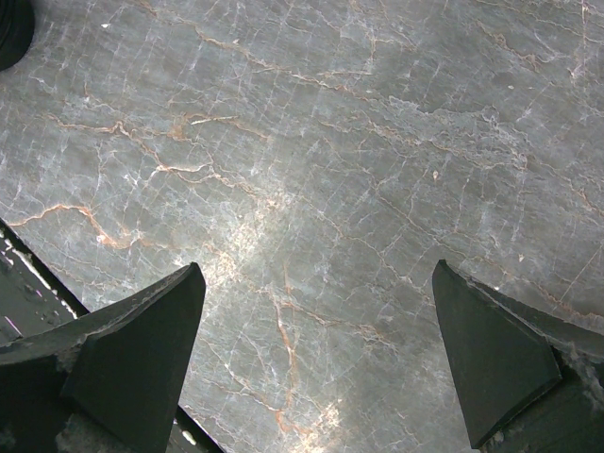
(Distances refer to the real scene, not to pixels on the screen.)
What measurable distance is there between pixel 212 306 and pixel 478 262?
0.571 ft

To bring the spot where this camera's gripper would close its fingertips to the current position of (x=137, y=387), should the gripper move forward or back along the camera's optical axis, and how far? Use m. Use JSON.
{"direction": "back", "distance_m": 0.051}

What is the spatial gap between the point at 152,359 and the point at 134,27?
0.939ft

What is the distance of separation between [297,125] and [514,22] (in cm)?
15.7

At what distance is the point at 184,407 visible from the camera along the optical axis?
0.272 m

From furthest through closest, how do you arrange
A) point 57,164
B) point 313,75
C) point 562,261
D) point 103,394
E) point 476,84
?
point 57,164 > point 313,75 > point 476,84 > point 562,261 > point 103,394

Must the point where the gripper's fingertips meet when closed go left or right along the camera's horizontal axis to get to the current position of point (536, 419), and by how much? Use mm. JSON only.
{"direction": "right", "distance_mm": 40}

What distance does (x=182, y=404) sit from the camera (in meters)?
0.272

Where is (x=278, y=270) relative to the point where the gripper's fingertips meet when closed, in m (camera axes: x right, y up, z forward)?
(-0.021, -0.012, 0.120)

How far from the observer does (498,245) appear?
246mm

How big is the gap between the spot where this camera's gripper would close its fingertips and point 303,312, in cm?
12.1

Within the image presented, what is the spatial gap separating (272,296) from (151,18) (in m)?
0.225

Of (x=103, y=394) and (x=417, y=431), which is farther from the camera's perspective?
(x=417, y=431)

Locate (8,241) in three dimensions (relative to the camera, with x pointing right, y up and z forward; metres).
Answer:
(-0.216, -0.011, 0.309)

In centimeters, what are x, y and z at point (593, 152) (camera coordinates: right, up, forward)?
(18.0, 4.6, 24.1)

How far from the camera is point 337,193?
268mm

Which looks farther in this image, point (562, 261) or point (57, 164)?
point (57, 164)

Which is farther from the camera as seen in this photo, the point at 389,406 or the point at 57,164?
the point at 57,164

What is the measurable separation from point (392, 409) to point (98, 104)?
0.295m

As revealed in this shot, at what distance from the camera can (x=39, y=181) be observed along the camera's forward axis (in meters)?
0.310

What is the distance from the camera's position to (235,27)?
0.965ft

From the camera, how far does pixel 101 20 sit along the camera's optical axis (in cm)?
31.5

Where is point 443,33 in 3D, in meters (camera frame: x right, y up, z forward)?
(0.094, 0.128, 0.266)

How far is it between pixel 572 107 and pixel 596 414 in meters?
0.247

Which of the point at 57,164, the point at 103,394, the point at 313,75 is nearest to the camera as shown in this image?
the point at 103,394

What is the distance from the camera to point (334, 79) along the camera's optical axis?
276 mm

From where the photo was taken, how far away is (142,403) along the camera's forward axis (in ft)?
0.331
